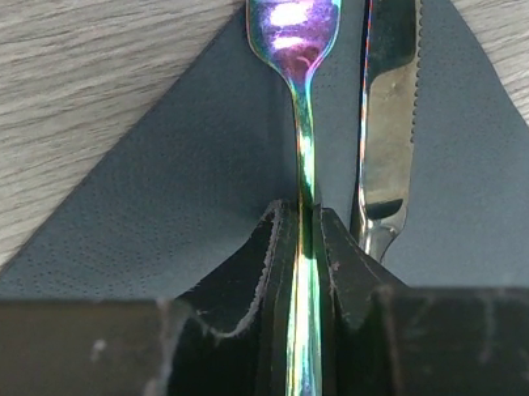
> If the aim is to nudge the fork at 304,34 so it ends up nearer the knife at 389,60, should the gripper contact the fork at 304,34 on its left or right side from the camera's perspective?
Left
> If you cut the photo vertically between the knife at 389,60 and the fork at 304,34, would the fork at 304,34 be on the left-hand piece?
Yes
